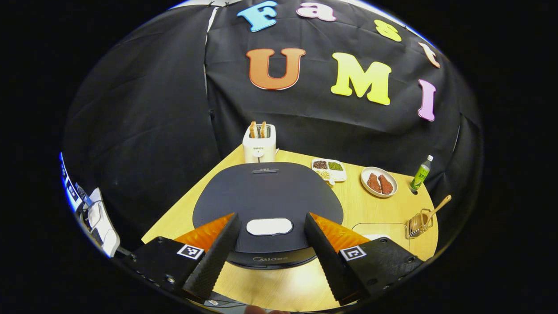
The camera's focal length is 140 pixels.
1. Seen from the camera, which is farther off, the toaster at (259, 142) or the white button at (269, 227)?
The toaster.
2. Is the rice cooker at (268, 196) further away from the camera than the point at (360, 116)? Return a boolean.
False
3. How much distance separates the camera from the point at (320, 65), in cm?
About 53.9 cm.
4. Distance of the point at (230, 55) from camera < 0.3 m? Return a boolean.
False
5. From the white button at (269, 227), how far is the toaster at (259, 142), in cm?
About 35.1 cm.
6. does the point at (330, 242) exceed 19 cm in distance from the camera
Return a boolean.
False
